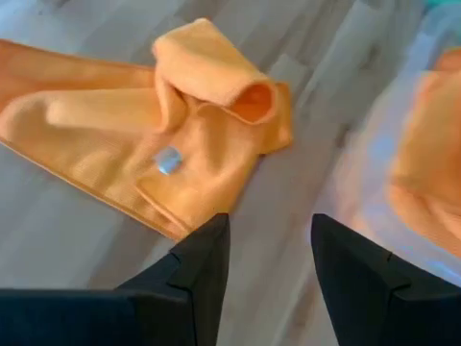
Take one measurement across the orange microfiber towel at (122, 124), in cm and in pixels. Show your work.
Physical size: about 17.4 cm
Edges: (86, 190), (176, 28)
Size in the image = sqrt((176 - 86)^2 + (190 - 28)^2) = 185 px
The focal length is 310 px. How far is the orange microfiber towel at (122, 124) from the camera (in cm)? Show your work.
Depth = focal length * physical size / size in the image = 310 * 17.4 / 185 = 29.2 cm
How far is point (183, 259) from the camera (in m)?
0.070
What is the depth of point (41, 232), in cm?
25.9
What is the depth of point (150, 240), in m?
0.273
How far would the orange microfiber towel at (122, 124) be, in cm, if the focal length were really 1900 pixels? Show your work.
Depth = focal length * physical size / size in the image = 1900 * 17.4 / 185 = 178.7 cm
